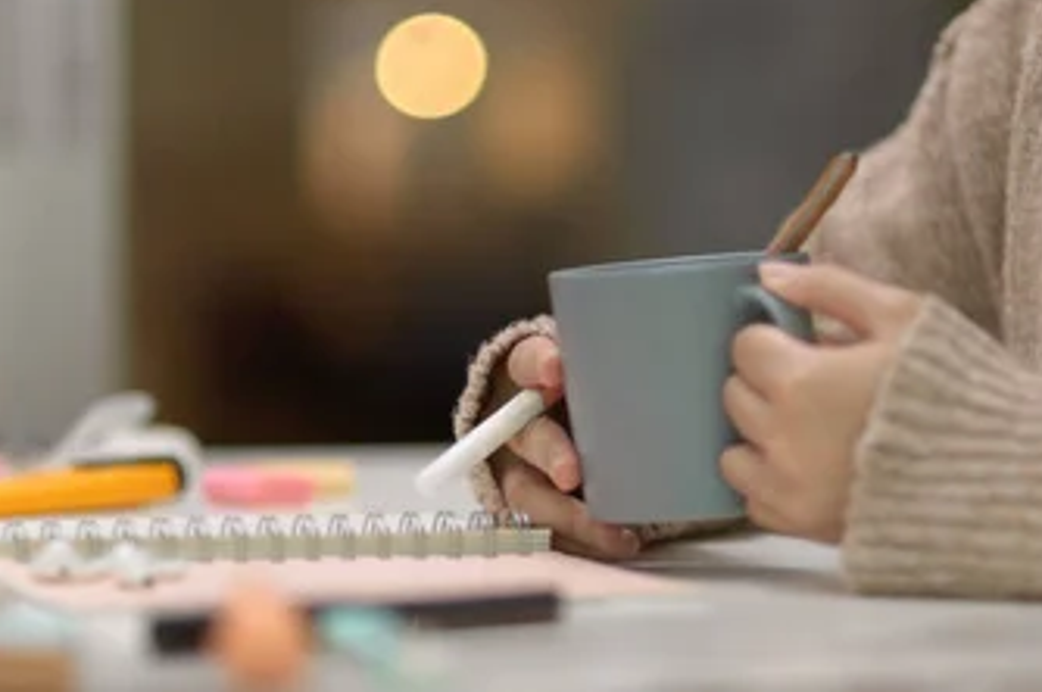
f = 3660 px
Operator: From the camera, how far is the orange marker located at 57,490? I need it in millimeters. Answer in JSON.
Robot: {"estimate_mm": 1540}
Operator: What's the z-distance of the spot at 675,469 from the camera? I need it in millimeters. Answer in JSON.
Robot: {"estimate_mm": 1236}
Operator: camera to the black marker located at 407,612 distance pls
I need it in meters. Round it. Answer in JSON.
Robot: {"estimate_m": 1.06}
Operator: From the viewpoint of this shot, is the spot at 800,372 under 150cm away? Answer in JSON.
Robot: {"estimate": true}
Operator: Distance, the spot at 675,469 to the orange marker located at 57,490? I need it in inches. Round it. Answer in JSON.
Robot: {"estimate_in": 15}
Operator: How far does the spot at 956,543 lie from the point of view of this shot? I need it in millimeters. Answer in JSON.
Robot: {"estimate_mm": 1150}
